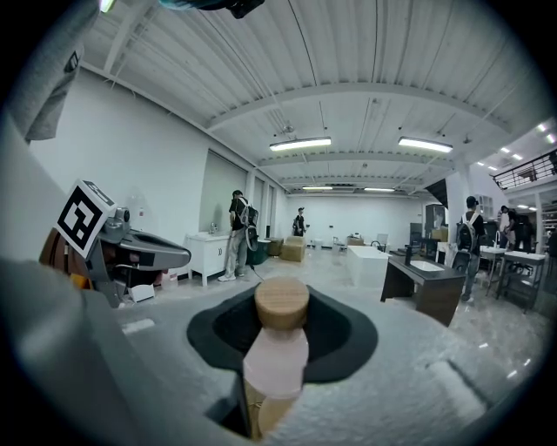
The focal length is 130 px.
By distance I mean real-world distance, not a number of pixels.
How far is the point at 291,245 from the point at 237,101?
12.506ft

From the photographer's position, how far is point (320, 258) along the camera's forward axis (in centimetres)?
445.1

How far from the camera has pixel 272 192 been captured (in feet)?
18.354

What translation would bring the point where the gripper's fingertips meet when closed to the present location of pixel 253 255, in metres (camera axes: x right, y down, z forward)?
(-0.767, 0.956, 3.283)

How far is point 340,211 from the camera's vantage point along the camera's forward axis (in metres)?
5.507

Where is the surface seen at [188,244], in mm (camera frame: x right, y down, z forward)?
(-1715, 478, 2058)

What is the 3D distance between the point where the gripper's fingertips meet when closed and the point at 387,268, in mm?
1915

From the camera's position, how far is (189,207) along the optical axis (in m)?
2.132

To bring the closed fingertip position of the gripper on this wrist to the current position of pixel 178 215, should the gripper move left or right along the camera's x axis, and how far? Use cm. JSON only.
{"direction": "left", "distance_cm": 180.1}

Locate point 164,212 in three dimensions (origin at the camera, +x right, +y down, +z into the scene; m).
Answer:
(-1.902, -0.097, 1.674)

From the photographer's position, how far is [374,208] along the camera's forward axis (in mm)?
4936

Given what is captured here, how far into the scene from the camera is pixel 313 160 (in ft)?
11.085

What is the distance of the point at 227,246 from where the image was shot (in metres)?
2.458

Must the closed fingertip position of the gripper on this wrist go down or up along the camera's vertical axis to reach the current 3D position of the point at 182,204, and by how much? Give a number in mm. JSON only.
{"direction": "up", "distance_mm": 301}

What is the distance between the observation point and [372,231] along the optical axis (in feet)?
16.242

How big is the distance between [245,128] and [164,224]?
7.836ft

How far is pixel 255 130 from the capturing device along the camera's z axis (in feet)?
8.042

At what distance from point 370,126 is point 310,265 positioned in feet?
12.017

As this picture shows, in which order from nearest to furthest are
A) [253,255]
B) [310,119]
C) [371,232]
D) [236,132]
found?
[310,119] → [236,132] → [253,255] → [371,232]

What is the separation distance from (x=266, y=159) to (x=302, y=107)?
223.3 centimetres

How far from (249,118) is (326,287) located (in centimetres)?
346.9

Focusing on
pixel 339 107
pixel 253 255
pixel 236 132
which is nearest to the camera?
pixel 339 107

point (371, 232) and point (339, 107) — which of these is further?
point (371, 232)

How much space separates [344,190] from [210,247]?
5368 mm

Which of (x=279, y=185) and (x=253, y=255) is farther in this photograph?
(x=279, y=185)

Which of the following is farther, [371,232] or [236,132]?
[371,232]

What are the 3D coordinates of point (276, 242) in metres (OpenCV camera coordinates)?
(-0.208, 0.825, 4.349)
